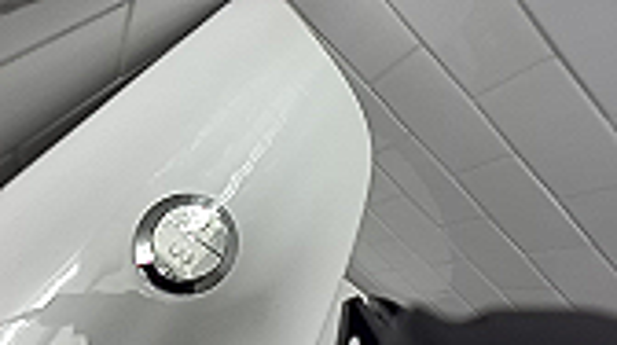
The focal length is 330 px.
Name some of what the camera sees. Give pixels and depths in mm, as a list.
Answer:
- round chrome flush button (185, 244): 190 mm

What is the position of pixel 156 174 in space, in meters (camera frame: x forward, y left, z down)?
(0.194, 0.087, -0.004)

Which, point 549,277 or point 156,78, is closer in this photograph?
point 156,78

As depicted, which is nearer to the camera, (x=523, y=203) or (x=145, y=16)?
(x=145, y=16)

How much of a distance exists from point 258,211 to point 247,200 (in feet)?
0.034

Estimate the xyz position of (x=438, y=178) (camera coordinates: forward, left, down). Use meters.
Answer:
(0.405, -0.166, -0.004)

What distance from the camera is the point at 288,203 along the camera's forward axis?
0.760 feet

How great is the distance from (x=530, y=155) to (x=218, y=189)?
308 millimetres

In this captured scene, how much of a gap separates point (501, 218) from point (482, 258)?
0.098m

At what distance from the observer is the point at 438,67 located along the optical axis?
311 millimetres

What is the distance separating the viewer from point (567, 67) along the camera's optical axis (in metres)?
0.262

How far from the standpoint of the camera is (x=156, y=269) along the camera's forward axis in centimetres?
18.0

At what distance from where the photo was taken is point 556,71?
26.7cm

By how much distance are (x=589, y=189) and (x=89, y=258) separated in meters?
0.423

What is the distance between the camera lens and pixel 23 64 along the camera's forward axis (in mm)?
152

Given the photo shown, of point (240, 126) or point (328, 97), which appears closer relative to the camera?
point (240, 126)

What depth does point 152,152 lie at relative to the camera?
197 mm

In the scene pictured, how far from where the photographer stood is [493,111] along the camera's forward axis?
31.5cm
